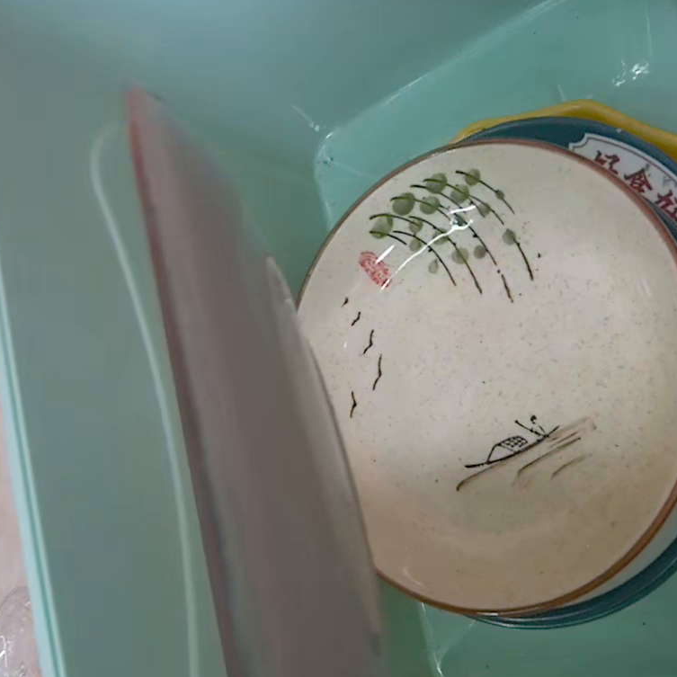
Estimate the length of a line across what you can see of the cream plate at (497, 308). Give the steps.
Physical size ≈ 17.3 cm
Edge pixels: (453, 147), (589, 592)
Apparent size = √((589 − 453)² + (592 − 147)²) = 465 px
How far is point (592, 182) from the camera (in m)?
0.23
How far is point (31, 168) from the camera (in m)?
0.22
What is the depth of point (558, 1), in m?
0.29
